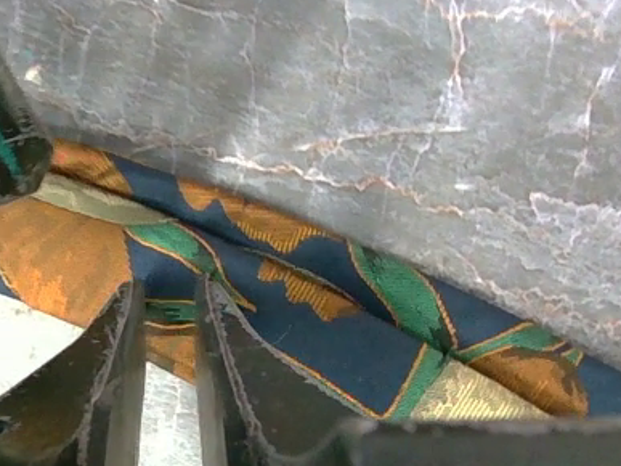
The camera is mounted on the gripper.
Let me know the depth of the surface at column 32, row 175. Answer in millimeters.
Roughly 131 mm.

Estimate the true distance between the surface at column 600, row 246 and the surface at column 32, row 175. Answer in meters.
Roughly 0.121 m.

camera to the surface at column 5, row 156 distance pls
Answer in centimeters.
Roughly 11.9 cm.

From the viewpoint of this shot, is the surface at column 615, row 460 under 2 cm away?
Nope.

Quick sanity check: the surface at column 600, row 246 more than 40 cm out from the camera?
Nope.

